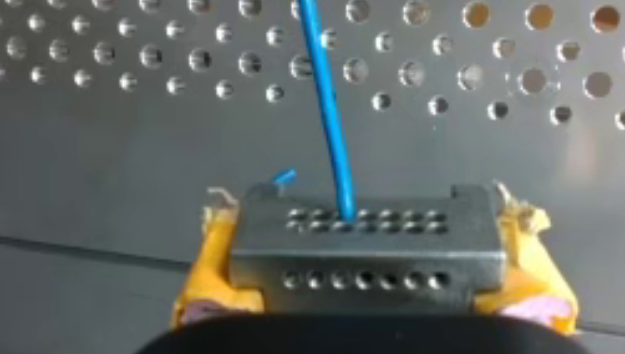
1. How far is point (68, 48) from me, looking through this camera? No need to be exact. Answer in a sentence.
In camera coordinates, point (68, 48) has a depth of 303 mm.
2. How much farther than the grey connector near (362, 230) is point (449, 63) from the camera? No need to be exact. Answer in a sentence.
The difference in camera distance, point (449, 63) minus the grey connector near (362, 230), is 141 mm.
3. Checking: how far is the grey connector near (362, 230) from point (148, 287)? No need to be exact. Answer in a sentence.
The straight-line distance between the grey connector near (362, 230) and point (148, 287) is 201 mm.
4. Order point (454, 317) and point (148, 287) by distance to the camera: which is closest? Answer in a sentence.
Comparing how far point (454, 317) and point (148, 287) are from the camera, the nearer is point (454, 317).
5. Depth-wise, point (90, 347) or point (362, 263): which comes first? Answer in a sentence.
Weighing point (90, 347) against point (362, 263) for camera distance, the nearer is point (362, 263).
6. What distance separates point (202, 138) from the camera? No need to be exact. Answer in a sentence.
Along the camera's viewing axis, point (202, 138) is 288 mm out.
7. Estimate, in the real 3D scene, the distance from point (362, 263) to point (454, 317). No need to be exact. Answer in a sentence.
The distance of point (362, 263) from point (454, 317) is about 29 mm.
